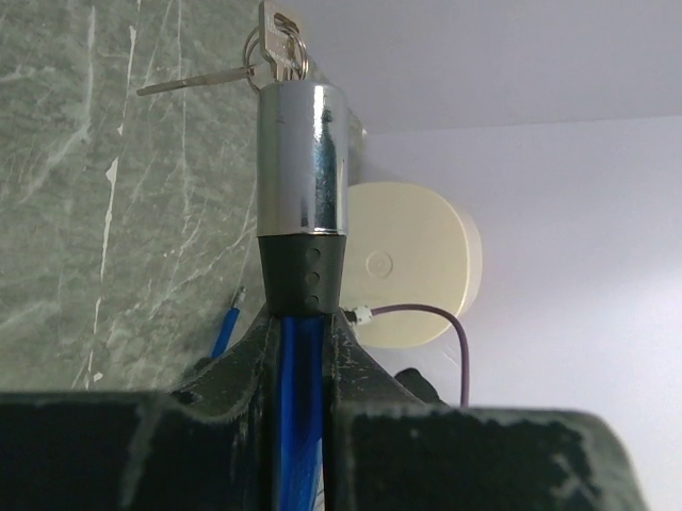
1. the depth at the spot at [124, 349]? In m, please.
Around 0.383 meters.
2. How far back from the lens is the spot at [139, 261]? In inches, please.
Around 15.6 inches.
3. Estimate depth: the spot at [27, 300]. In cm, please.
Around 30.3 centimeters.
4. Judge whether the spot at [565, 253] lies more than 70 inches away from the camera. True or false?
False.
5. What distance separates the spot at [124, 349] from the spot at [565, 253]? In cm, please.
Around 75.7 centimeters.
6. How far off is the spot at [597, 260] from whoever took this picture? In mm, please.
Around 827 millimeters.
